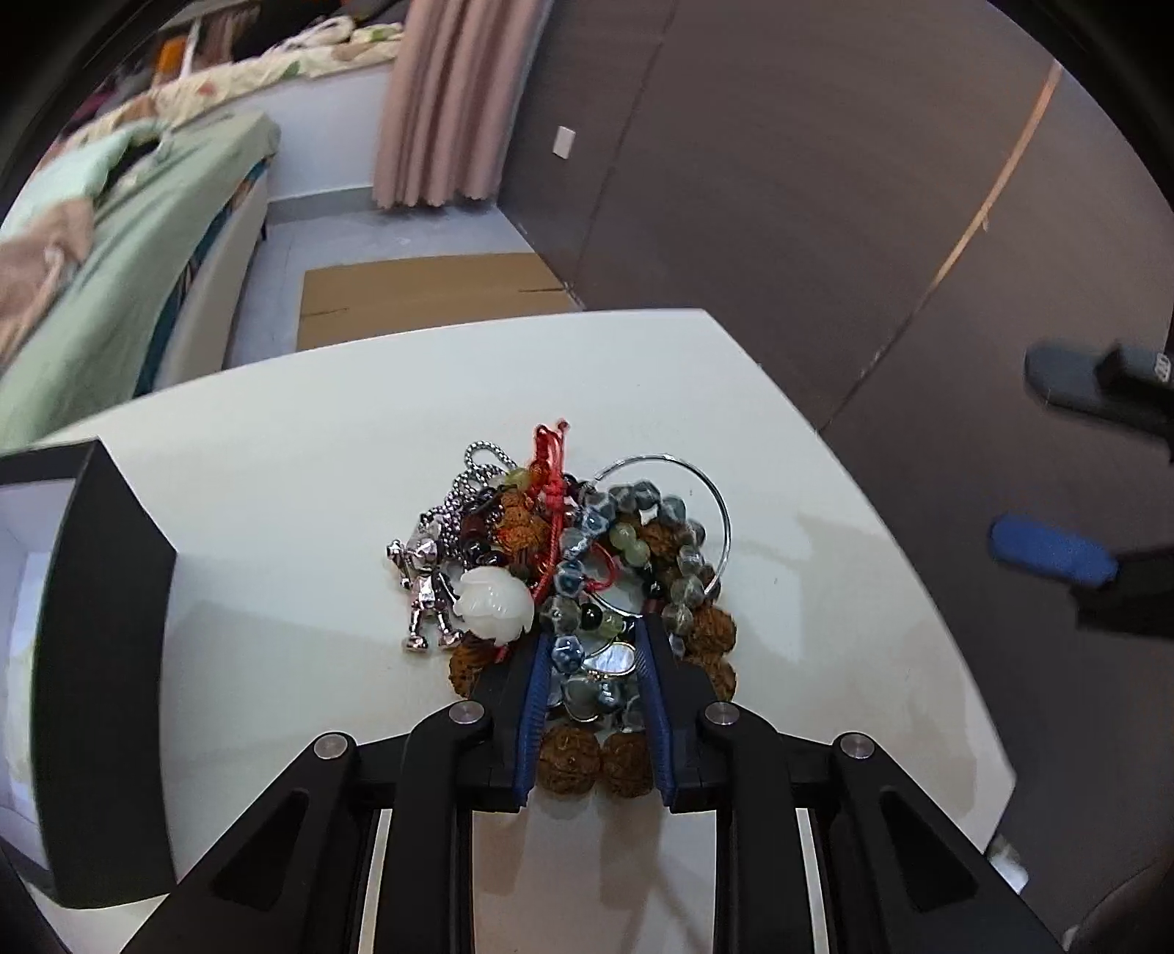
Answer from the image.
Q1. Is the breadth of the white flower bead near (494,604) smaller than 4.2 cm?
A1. yep

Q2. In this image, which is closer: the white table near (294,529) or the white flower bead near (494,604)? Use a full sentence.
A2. In the depth comparison of the white table near (294,529) and the white flower bead near (494,604), the closer one is the white flower bead.

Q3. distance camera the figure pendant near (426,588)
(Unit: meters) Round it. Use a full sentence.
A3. From where the picture was taken, the figure pendant near (426,588) is about 0.13 m away.

